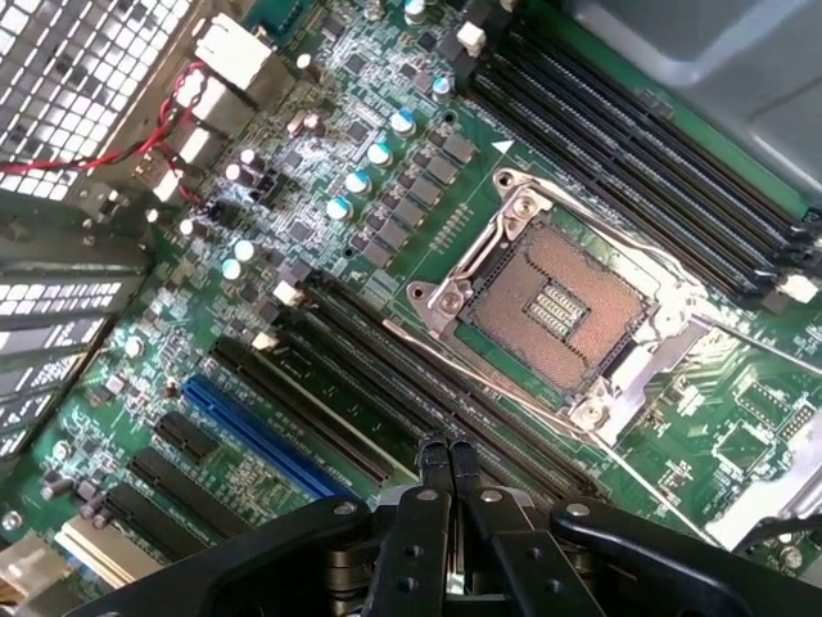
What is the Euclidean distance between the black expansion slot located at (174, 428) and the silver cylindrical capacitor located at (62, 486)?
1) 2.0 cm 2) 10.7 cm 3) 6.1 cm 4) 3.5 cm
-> 3) 6.1 cm
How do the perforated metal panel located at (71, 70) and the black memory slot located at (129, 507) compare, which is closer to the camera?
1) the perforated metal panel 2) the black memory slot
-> 1) the perforated metal panel
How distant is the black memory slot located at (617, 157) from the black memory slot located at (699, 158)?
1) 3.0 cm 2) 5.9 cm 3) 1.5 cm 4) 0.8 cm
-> 1) 3.0 cm
